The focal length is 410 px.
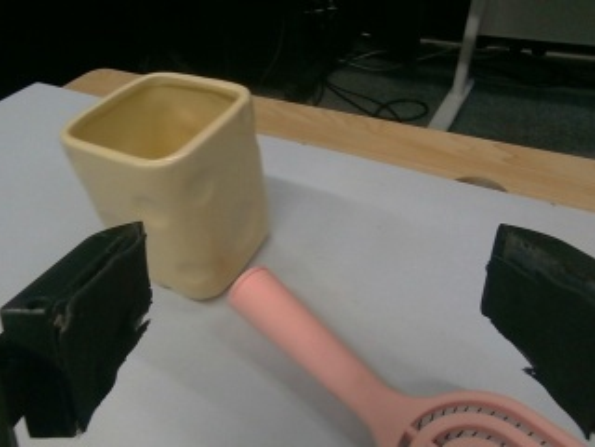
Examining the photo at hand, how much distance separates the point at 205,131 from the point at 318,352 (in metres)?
0.120

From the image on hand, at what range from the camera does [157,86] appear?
0.242m

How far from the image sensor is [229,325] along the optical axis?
242 mm

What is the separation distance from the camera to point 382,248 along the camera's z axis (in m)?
0.278

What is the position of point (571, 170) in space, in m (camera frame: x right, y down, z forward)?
(0.232, -0.045, 0.354)

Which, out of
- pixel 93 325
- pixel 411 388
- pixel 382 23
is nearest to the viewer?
pixel 93 325

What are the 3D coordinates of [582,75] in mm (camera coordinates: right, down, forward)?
(1127, -586, 1655)

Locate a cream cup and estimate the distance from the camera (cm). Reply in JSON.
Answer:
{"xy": [168, 176], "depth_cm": 17.9}

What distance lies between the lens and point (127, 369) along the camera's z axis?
0.225 m

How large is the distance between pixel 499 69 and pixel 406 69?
37.5 centimetres

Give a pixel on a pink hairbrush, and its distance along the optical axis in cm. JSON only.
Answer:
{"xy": [328, 364], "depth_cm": 19.5}

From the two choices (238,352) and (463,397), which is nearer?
(463,397)

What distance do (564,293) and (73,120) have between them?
0.223 m

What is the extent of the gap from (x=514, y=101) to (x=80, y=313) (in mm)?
1784

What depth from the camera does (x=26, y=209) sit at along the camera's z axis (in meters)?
0.330

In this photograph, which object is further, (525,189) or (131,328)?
(525,189)

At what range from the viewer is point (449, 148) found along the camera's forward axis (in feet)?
1.269

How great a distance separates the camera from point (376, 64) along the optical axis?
1.863 m

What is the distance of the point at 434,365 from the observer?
218 mm
